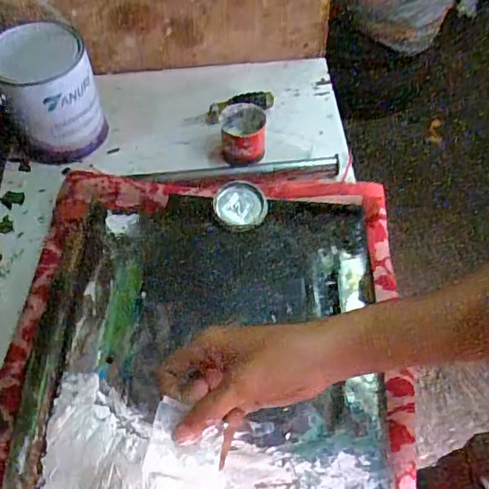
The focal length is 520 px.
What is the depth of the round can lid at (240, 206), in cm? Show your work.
Opposite edges: (212, 206), (268, 206)
Physical size ≈ 7.4 cm
Apparent size = 268 - 212 = 56 px
Distance = focal length · physical size / apparent size = 520 · 7.4 / 56 = 68.7 cm
